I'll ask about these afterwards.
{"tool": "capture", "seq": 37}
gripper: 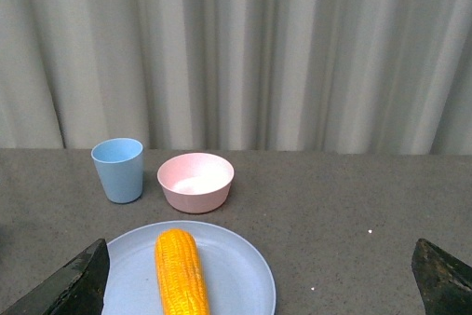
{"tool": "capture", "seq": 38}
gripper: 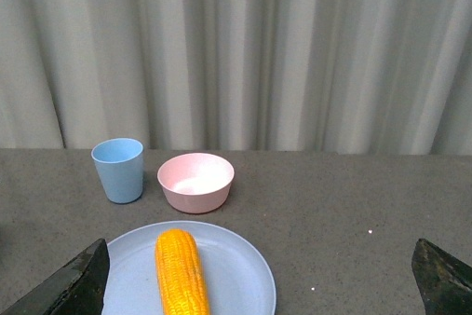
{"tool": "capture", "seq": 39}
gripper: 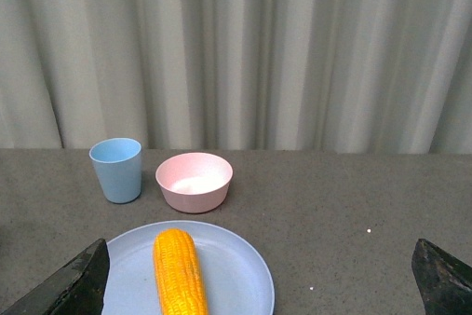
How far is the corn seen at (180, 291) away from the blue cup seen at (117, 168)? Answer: 23.1 cm
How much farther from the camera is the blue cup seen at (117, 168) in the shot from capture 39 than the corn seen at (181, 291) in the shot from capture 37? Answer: 16.3 cm
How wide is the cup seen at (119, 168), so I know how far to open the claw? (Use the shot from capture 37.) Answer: 6.9 cm
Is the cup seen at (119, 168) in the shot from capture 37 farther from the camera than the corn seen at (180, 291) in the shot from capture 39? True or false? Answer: true
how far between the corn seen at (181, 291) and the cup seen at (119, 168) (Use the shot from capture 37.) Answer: 23.2 cm
